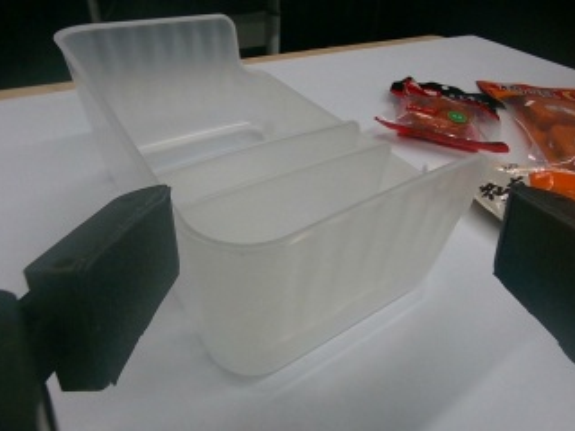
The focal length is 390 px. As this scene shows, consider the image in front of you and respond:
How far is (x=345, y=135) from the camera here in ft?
0.758

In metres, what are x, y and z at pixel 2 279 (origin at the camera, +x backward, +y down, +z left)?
(-0.213, 0.034, 0.149)

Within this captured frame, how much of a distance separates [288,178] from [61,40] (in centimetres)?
15.9

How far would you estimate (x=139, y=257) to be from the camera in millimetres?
82

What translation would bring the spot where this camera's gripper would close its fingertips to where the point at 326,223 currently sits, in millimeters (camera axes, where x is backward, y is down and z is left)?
(-5, 0, 6)

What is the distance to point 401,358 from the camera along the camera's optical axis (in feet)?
0.597

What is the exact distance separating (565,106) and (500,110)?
0.063 metres

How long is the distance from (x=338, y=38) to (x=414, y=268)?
268.0 cm

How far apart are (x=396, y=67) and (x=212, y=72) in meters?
0.300

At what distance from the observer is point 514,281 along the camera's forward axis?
91 millimetres

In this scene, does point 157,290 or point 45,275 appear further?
point 157,290

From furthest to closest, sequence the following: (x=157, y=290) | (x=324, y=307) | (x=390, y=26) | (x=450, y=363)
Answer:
(x=390, y=26) > (x=450, y=363) > (x=324, y=307) > (x=157, y=290)

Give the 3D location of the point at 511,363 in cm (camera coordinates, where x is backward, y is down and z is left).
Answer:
(-18.1, 7.2, -10.9)

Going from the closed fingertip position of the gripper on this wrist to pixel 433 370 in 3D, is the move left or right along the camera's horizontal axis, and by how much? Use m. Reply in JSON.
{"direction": "right", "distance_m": 0.051}

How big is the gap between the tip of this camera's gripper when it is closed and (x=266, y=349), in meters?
0.071

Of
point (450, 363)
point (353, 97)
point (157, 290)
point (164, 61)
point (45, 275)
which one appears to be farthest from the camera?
point (353, 97)

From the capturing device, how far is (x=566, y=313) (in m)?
0.076

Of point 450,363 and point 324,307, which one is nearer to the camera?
point 324,307

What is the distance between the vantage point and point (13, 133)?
0.330m

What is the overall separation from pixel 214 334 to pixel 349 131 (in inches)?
5.55

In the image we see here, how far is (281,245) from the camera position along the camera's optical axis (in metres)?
0.109

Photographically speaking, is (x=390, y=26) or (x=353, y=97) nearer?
(x=353, y=97)

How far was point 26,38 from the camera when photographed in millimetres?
1781

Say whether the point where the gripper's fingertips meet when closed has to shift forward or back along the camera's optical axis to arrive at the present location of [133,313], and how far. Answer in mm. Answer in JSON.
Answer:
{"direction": "back", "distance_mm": 30}

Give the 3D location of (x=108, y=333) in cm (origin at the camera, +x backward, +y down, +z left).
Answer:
(-7.2, 2.1, 3.2)

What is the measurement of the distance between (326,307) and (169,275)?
0.259 ft

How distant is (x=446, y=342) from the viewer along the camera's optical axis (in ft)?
0.622
